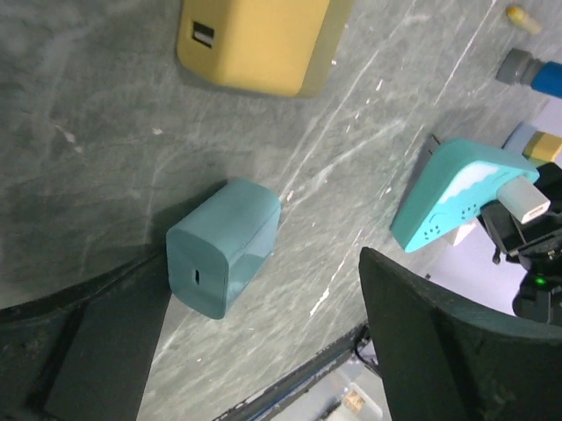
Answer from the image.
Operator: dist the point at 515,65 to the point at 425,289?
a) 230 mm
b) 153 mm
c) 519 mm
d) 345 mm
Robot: d
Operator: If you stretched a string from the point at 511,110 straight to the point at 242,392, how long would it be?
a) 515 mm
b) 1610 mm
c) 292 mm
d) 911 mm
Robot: a
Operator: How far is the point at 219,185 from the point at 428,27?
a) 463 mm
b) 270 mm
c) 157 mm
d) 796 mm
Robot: c
